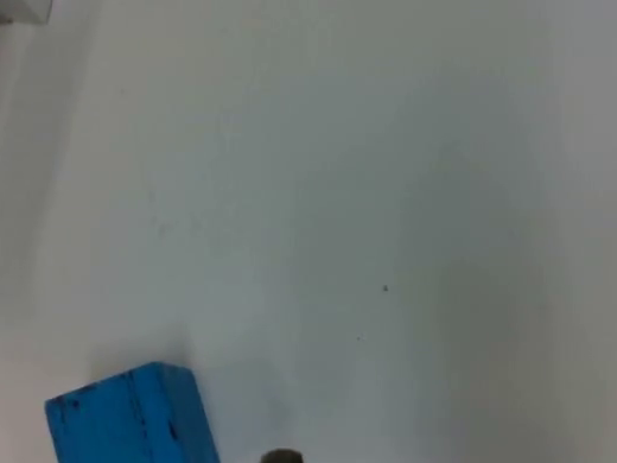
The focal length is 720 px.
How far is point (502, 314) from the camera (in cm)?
32.9
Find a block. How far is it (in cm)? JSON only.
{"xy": [129, 441], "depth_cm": 28.7}
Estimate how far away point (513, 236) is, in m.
0.335
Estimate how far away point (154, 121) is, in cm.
36.4
